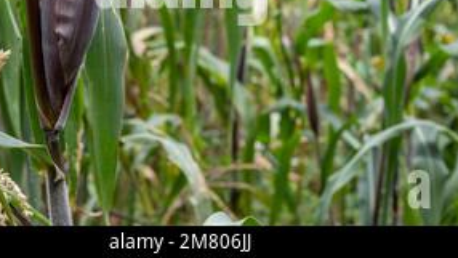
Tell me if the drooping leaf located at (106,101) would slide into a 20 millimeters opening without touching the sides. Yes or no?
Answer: no
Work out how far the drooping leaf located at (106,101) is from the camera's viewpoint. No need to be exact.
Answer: The depth is 58 inches.
